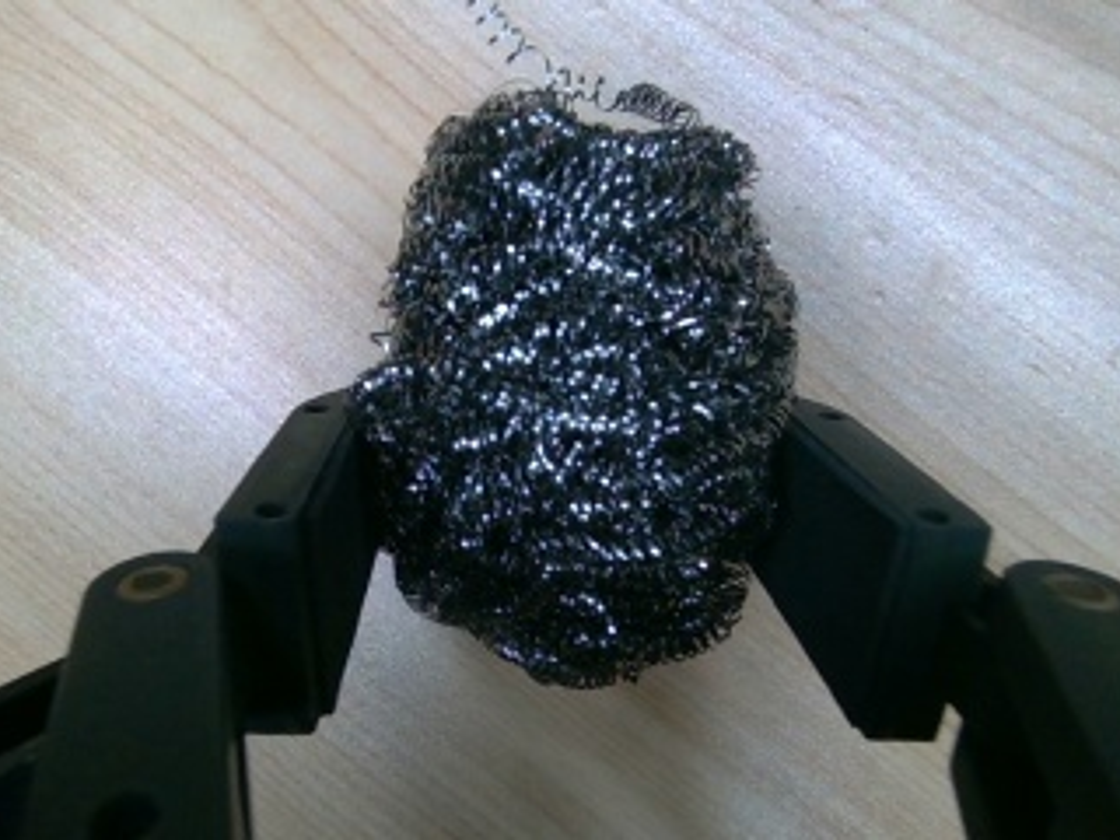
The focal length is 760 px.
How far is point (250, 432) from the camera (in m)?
0.129
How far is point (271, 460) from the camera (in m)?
0.080
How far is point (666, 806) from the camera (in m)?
0.126
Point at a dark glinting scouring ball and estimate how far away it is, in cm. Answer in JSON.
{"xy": [575, 397], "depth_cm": 7.5}
